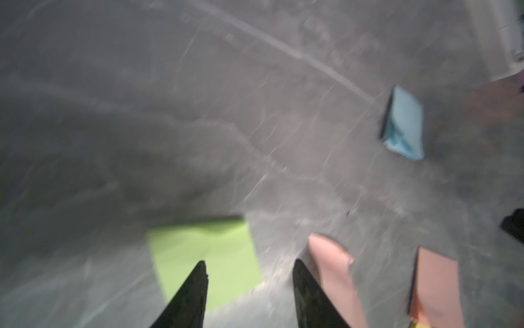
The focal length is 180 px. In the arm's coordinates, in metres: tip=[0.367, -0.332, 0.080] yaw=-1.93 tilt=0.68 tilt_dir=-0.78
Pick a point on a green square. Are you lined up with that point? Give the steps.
Green square: pixel (219, 243)
Spot straight below the gripper: (230, 240)
Error right in the picture ≈ -0.009 m
Error up in the picture ≈ -0.001 m
Picture right, in the arm's axes = (cos(yaw), sin(yaw)) = (cos(-1.93), sin(-1.93)) = (-0.352, -0.936)
Picture up, in the arm's axes = (-sin(yaw), cos(yaw)) = (0.936, -0.352)
Move = error right × picture right + error up × picture up = -0.009 × (-0.352, -0.936) + (-0.001) × (0.936, -0.352) = (0.002, 0.009) m
Goal = tip + move = (0.367, -0.332) + (0.002, 0.009) = (0.369, -0.323) m
Distance to move = √(0.002² + 0.009²) = 0.009 m
Lined up (within 0.02 m)? 0.009 < 0.02, so yes
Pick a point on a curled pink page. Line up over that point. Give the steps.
Curled pink page: pixel (333, 260)
Spot straight below the gripper: (230, 240)
Error right in the picture ≈ 0.101 m
Error up in the picture ≈ -0.024 m
Picture right, in the arm's axes = (cos(yaw), sin(yaw)) = (cos(-1.93), sin(-1.93)) = (-0.352, -0.936)
Picture up, in the arm's axes = (-sin(yaw), cos(yaw)) = (0.936, -0.352)
Move = error right × picture right + error up × picture up = 0.101 × (-0.352, -0.936) + (-0.024) × (0.936, -0.352) = (-0.058, -0.086) m
Goal = tip + move = (0.367, -0.332) + (-0.058, -0.086) = (0.309, -0.418) m
Distance to move = √((-0.058)² + (-0.086)²) = 0.104 m
Lined up already (within 0.02 m)? 0.104 ≥ 0.02, so no
